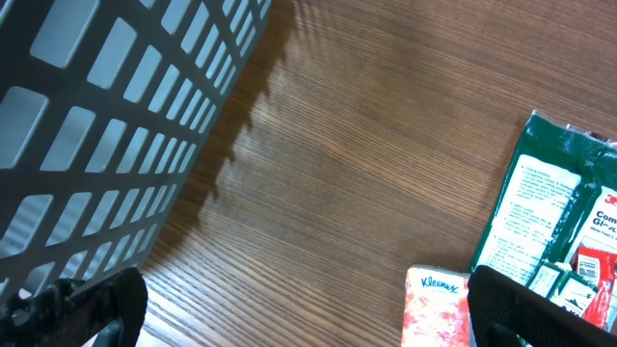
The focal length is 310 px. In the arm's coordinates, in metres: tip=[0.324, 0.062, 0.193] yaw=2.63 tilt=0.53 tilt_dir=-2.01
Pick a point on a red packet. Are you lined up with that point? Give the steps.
Red packet: at (596, 260)
Spot straight below the gripper: (317, 226)
Gap right in the picture ≈ 0.240 m
Gap up in the picture ≈ -0.026 m
Picture right, in the arm's axes = (cos(yaw), sin(yaw)) = (cos(2.63), sin(2.63)) = (-0.872, 0.490)
Picture up, in the arm's axes = (-sin(yaw), cos(yaw)) = (-0.490, -0.872)
Move = gap right × picture right + gap up × picture up = 0.240 × (-0.872, 0.490) + (-0.026) × (-0.490, -0.872) = (-0.197, 0.140) m
Target = tip + move = (0.324, 0.062) + (-0.197, 0.140) = (0.127, 0.202) m
Length of the move = √((-0.197)² + 0.140²) = 0.242 m
Lined up (within 0.02 m)? 0.242 ≥ 0.02, so no
